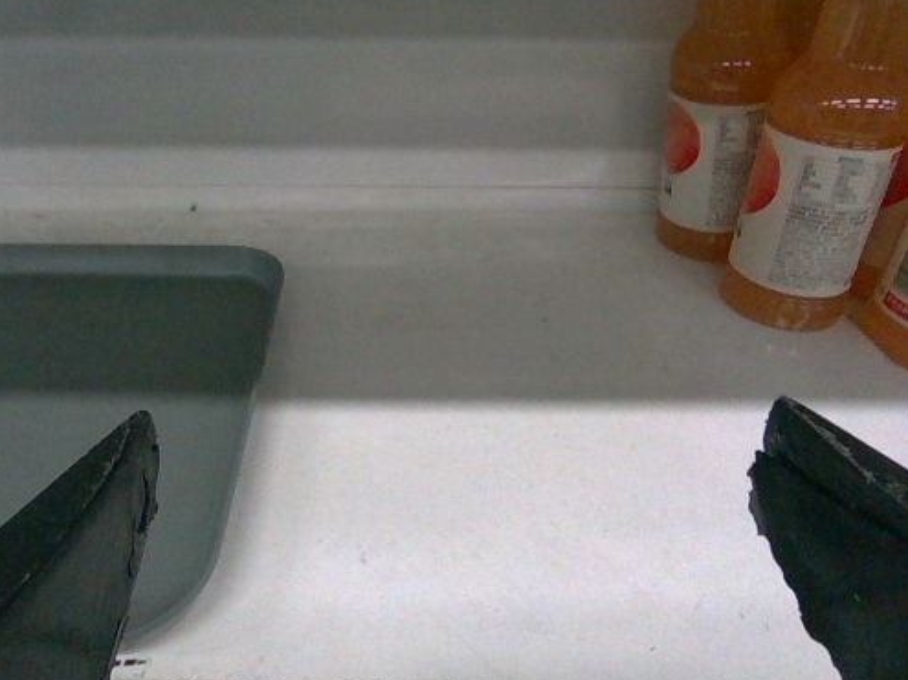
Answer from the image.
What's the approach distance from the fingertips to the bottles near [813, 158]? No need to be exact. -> Something like 26 cm.
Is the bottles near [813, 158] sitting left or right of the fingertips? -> Right, judging by the image.
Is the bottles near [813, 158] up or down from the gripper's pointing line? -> Move the gripper down.
